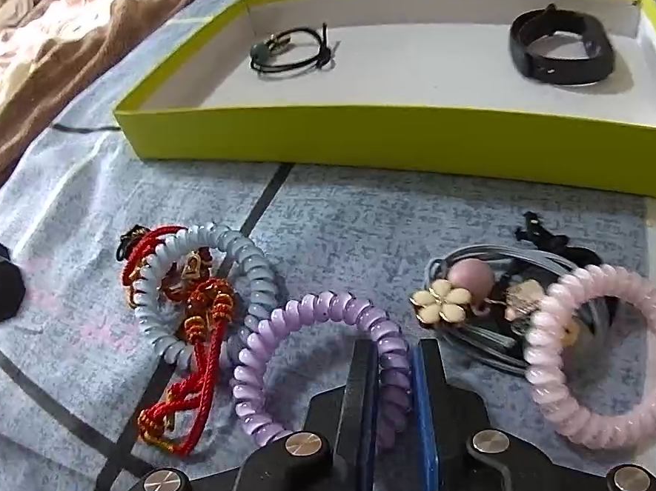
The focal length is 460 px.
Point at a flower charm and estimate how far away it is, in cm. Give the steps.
Location: (440, 303)
Edge pixels: (413, 304), (472, 299)
Apparent size = sqrt((472 - 413)^2 + (304 - 299)^2) = 59 px
Real size: about 1.7 cm
Distance = focal length * real size / apparent size = 460 * 1.7 / 59 = 13.3 cm
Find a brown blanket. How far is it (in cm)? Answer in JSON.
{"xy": [29, 78], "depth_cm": 53.2}
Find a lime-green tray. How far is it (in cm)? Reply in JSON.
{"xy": [420, 89], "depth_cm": 21.8}
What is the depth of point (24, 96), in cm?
50.9
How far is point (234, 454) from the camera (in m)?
0.119
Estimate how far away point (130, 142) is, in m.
0.217
